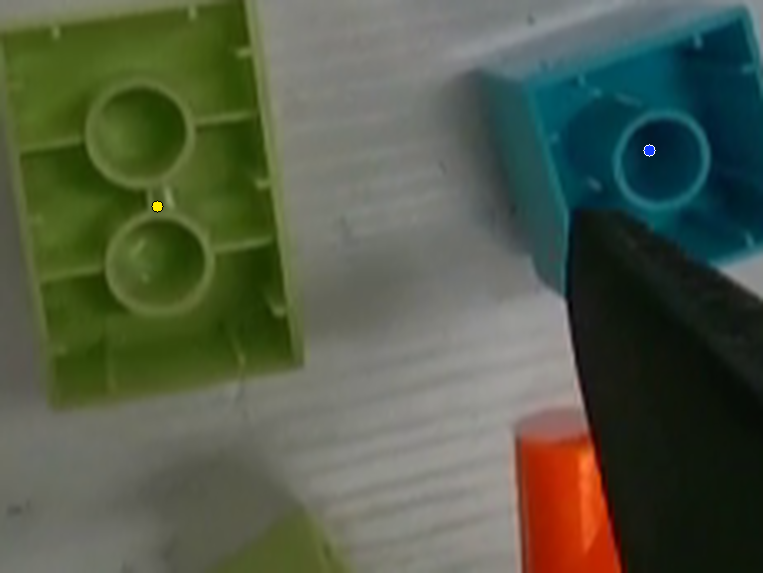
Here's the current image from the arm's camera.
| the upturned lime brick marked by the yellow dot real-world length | 0.046m |
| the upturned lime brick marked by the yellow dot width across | 0.031m |
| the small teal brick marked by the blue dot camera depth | 0.170m |
